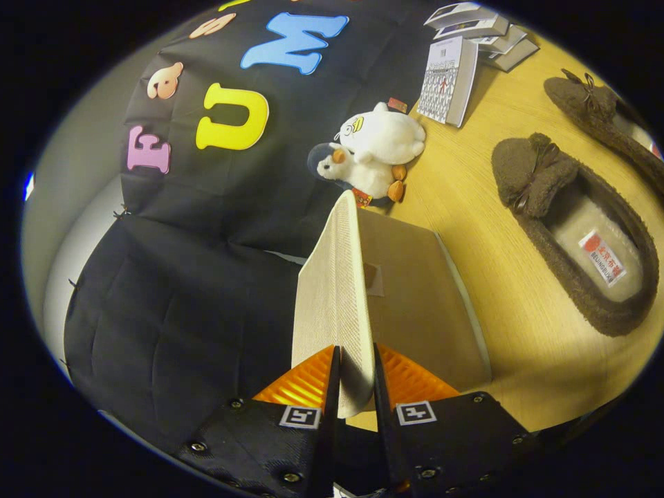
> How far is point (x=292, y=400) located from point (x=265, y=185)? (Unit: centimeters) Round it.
Approx. 90 cm.
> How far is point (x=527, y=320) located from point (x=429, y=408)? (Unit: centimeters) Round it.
Approx. 18 cm.
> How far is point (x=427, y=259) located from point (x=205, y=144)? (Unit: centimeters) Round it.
Approx. 93 cm.
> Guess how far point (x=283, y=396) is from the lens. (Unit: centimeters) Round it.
Approx. 8 cm.
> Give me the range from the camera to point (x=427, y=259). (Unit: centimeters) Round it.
Approx. 26 cm.
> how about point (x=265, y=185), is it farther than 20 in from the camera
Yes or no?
Yes.
